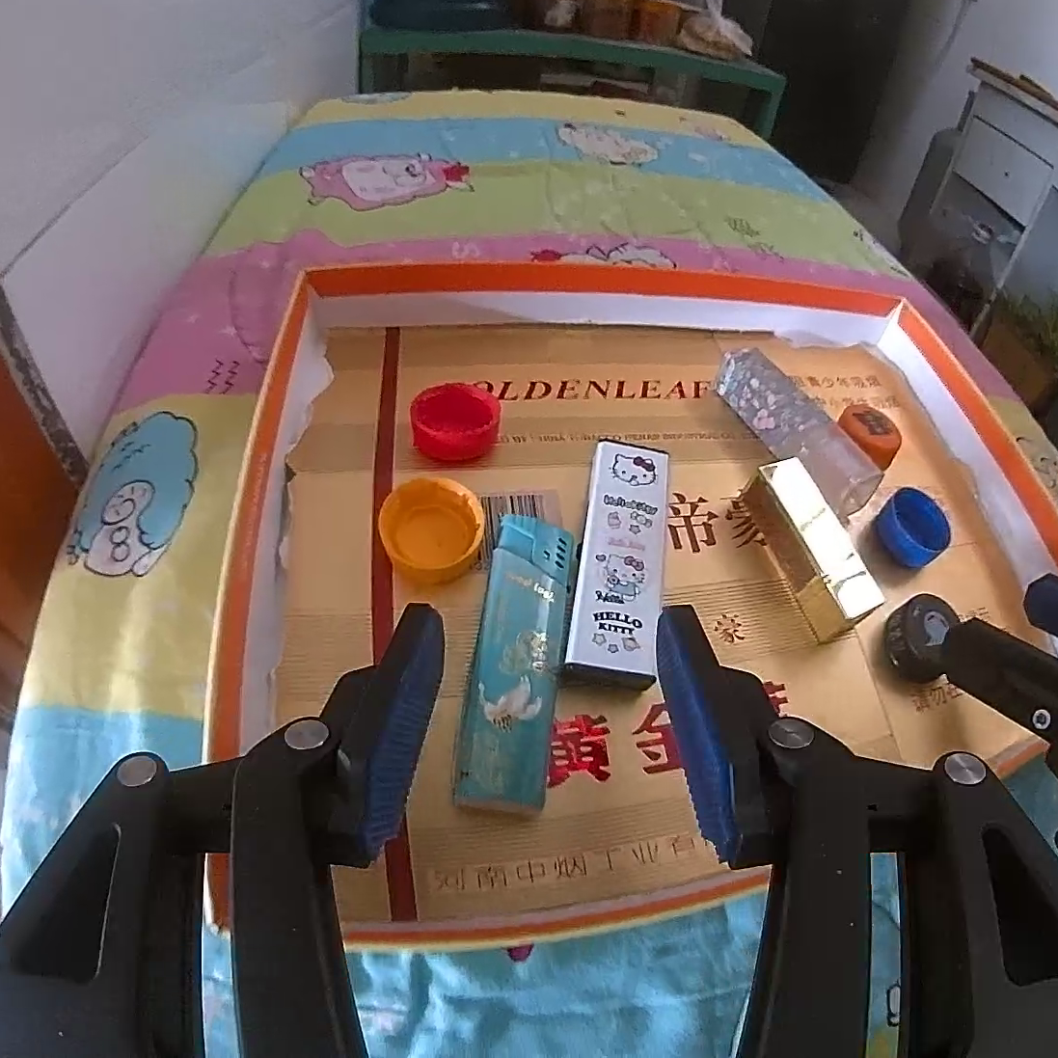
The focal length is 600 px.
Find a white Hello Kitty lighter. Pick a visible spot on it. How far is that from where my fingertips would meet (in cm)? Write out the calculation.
Where the fingertips would meet: pixel (553, 619), depth ≈ 13.1 cm
White Hello Kitty lighter: pixel (610, 646), depth ≈ 15.1 cm
Forward = object depth - fingertip depth = 15.1 - 13.1 = 2.0 cm
Right of the fingertips ≈ 1.5 cm
Down from the fingertips ≈ 1.3 cm
Straight-line distance = sqrt(forward^2 + right^2 + down^2) = sqrt(2.0^2 + 1.5^2 + 1.3^2) = 2.8 cm
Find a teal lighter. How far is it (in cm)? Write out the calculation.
Location: (514, 672)
Opposite edges: (472, 658), (557, 669)
Size in pixels = sqrt((557 - 472)^2 + (669 - 658)^2) = 86 px
Real size ≈ 2.2 cm
Depth = focal length * real size / size in pixels = 600 * 2.2 / 86 = 15.3 cm
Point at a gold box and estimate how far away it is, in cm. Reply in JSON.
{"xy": [808, 542], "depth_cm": 17.3}
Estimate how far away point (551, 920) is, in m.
0.10
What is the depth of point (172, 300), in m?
0.26
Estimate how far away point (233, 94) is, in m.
0.33
